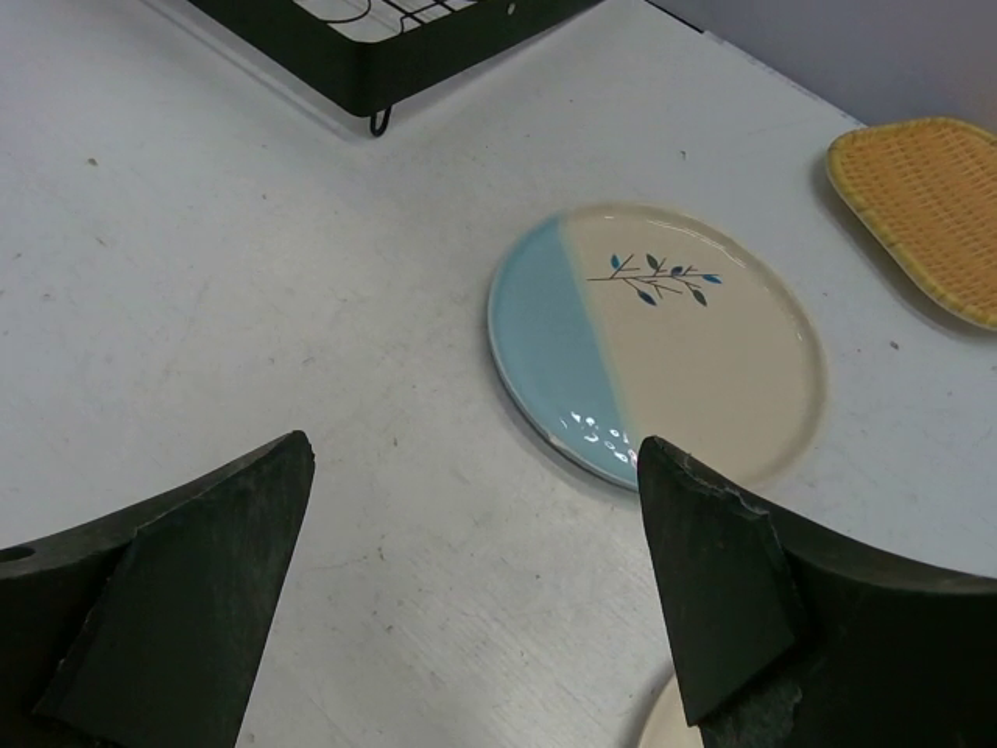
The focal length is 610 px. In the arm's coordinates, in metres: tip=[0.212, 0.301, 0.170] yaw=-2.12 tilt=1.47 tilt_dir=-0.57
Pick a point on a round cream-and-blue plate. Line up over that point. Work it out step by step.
Round cream-and-blue plate: at (639, 326)
Where the gripper would land: (436, 601)
Error right in the image ≈ 0.112 m
Error up in the image ≈ 0.161 m
Image right, in the arm's axes = (cos(yaw), sin(yaw)) = (cos(-2.12), sin(-2.12)) = (-0.522, -0.853)
Image up, in the arm's axes = (-sin(yaw), cos(yaw)) = (0.853, -0.522)
Move = error right × image right + error up × image up = 0.112 × (-0.522, -0.853) + 0.161 × (0.853, -0.522) = (0.079, -0.180) m
Target = tip + move = (0.212, 0.301) + (0.079, -0.180) = (0.291, 0.121) m
Length of the move = √(0.079² + (-0.180)²) = 0.197 m
Already lined up (within 0.02 m)? 0.197 ≥ 0.02, so no
